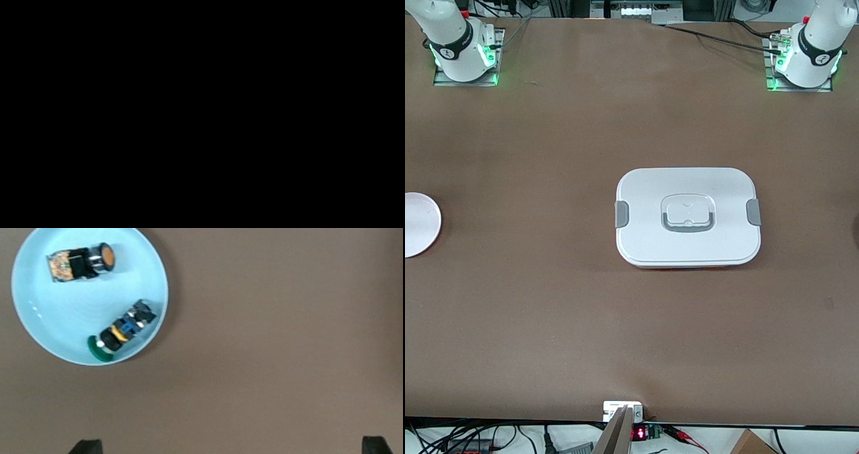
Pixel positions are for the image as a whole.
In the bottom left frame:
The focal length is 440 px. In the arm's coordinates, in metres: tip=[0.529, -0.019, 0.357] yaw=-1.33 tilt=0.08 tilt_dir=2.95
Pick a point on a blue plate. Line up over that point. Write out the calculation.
Blue plate: at (57, 309)
Going straight down, the gripper lands at: (264, 284)
Gap right in the image ≈ -0.256 m
Gap up in the image ≈ -0.027 m
Image right, in the arm's axes = (cos(yaw), sin(yaw)) = (cos(-1.33), sin(-1.33)) = (0.238, -0.971)
Image up, in the arm's axes = (-sin(yaw), cos(yaw)) = (0.971, 0.238)
Move = gap right · image right + gap up · image up = -0.256 · (0.238, -0.971) + (-0.027) · (0.971, 0.238) = (-0.087, 0.242) m
New position = tip + move = (0.529, -0.019) + (-0.087, 0.242) = (0.442, 0.223) m
Length of the move = √((-0.087)² + 0.242²) = 0.257 m
Lined up already (within 0.02 m)? 0.257 ≥ 0.02, so no
